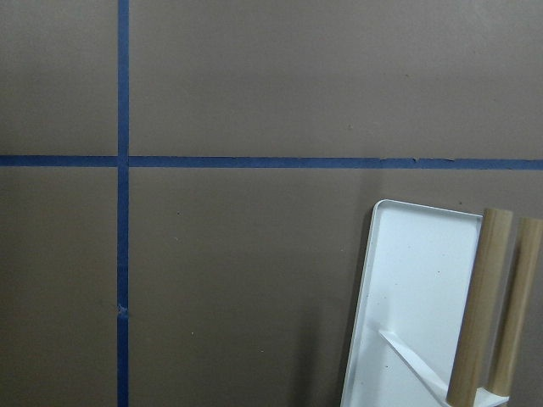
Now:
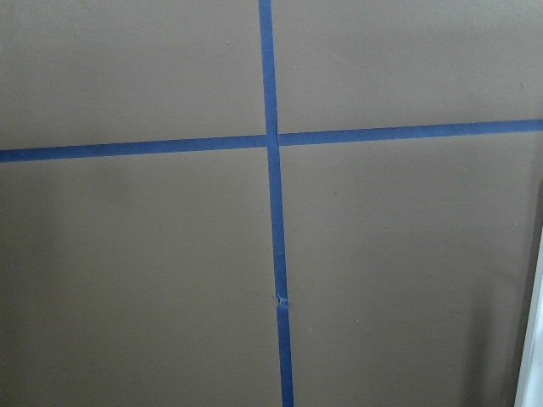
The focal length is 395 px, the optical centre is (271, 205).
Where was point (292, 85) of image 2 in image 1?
[143, 113]
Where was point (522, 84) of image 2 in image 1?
[349, 126]
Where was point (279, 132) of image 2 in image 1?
[129, 154]
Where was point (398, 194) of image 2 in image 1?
[235, 217]
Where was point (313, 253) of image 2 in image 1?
[154, 267]
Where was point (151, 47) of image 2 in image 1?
[20, 72]
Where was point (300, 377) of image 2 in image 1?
[136, 384]
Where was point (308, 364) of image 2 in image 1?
[144, 371]
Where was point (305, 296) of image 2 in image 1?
[145, 306]
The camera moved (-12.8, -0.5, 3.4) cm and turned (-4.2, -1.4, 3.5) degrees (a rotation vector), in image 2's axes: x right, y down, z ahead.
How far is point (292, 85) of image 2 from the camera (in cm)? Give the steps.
Match in image 1: (143, 113)
Lens distortion: small
With the camera's turn undone = (143, 113) rotated by (4.2, 1.4, -3.5) degrees = (145, 91)
Disparity in x = 145 - 292 = -147 px
Pixels from centre = 145 - 271 = -126 px
Depth = (focal length * move right - pixels from centre * move ahead) / disparity = (395 * (-12.8) - (-126) * 3.4) / (-147) = (-5056 - (-428.4)) / (-147) = -4627.6 / (-147) = 31.5 cm
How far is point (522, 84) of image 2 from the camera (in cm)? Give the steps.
Match in image 1: (349, 126)
Lens distortion: small
With the camera's turn undone = (349, 126) rotated by (4.2, 1.4, -3.5) degrees = (355, 90)
Disparity in x = 355 - 522 = -167 px
Pixels from centre = 355 - 271 = 84 px
Depth = (focal length * move right - pixels from centre * move ahead) / disparity = (395 * (-12.8) - 84 * 3.4) / (-167) = (-5056 - 285.6) / (-167) = -5341.6 / (-167) = 32.0 cm
